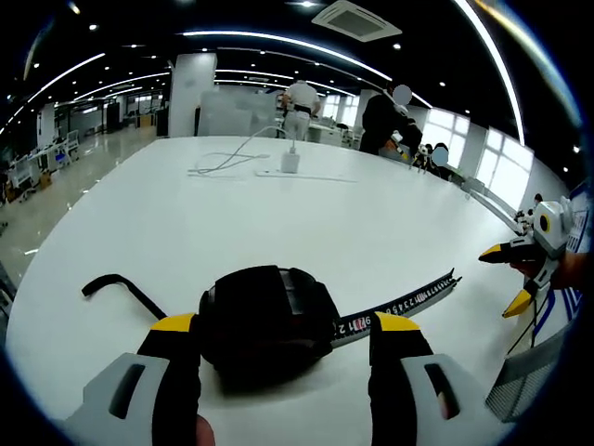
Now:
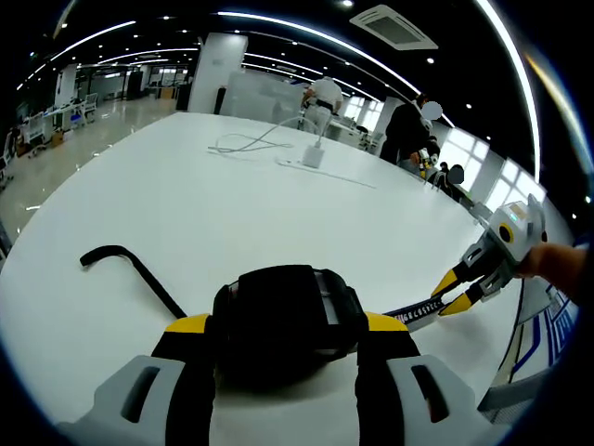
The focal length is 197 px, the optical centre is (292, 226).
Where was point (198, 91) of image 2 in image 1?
[175, 115]
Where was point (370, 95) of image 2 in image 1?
[345, 91]
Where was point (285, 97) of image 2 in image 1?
[260, 107]
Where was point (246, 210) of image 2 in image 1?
[228, 225]
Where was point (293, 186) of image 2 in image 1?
[273, 194]
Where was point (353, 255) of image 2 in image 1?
[338, 252]
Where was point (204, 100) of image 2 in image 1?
[183, 123]
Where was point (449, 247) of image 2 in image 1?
[441, 227]
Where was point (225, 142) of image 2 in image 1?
[204, 162]
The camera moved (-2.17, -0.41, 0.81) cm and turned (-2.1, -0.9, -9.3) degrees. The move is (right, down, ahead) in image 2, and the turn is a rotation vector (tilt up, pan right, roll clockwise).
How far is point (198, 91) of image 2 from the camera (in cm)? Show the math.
Same point in image 1: (175, 115)
Lens distortion: too large to triangulate
Depth ≈ 317.2 cm
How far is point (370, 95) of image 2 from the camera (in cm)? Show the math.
Same point in image 1: (345, 91)
Lens distortion: too large to triangulate
Depth ≈ 503.1 cm
